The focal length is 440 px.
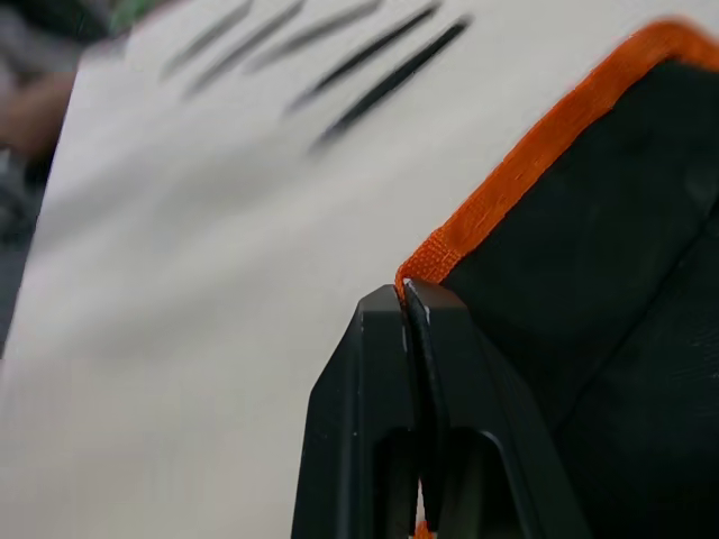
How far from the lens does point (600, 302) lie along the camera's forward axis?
0.330 feet

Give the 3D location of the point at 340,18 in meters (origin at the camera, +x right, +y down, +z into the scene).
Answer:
(-0.015, -0.187, 0.333)

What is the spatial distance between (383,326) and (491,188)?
58mm

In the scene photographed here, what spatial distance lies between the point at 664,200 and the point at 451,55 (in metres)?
0.17

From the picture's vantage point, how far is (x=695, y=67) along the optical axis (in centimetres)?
12.2

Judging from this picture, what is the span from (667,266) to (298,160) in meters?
0.17

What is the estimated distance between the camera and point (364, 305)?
0.08 meters

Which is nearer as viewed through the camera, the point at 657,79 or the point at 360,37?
the point at 657,79

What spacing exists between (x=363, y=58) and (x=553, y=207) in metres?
0.21

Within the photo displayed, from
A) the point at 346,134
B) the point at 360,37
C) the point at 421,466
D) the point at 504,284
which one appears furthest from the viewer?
the point at 360,37

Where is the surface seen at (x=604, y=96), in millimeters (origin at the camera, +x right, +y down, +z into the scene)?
(67, -46, 120)

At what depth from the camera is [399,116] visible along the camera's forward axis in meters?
0.23

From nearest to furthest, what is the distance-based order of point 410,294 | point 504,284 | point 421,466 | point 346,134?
point 421,466
point 410,294
point 504,284
point 346,134

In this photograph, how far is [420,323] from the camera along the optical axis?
0.241 feet

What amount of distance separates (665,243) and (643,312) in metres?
0.02

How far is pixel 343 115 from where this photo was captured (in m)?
0.24

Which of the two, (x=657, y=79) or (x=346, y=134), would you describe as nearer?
(x=657, y=79)

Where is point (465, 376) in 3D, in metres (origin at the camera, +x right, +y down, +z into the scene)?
(0.015, 0.016, 0.062)

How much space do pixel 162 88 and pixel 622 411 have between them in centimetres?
41.1

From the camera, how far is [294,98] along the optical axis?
0.28 meters

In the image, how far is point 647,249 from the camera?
0.10 metres

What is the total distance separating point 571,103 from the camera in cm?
11.8

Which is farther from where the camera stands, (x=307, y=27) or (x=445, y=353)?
(x=307, y=27)
